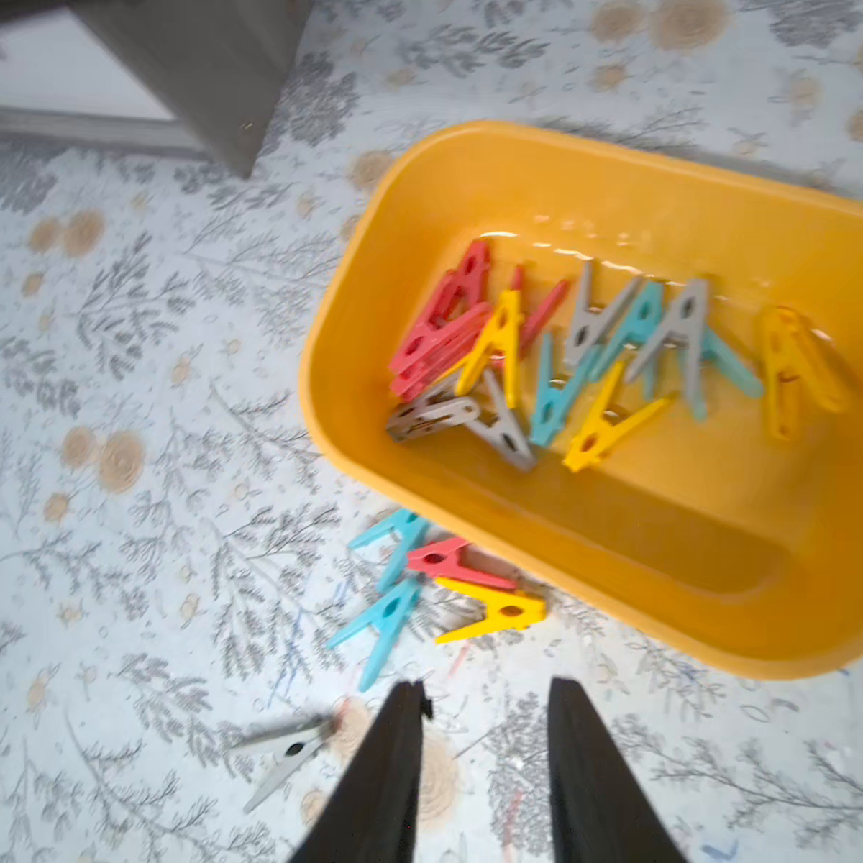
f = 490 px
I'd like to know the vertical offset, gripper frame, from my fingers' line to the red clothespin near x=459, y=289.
3.3 cm up in the tool frame.
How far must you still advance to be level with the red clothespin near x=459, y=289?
21.5 cm or so.
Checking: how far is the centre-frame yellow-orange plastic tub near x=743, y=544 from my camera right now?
Roughly 22.2 cm from the viewpoint.
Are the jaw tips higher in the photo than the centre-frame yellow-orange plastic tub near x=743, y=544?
No.
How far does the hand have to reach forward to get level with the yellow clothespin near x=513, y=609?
About 11.4 cm.
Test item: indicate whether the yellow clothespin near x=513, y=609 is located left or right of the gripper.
Right, that's it.
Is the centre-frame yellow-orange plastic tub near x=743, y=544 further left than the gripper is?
no
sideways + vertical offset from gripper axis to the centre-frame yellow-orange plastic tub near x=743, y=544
It's 11.7 cm right and 5.4 cm down in the gripper's frame.
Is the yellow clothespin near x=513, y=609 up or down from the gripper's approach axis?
For pointing at the yellow clothespin near x=513, y=609, the required vertical shift in the gripper frame is down.
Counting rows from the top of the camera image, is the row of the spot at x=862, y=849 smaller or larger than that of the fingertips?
The row number is larger for the spot at x=862, y=849.
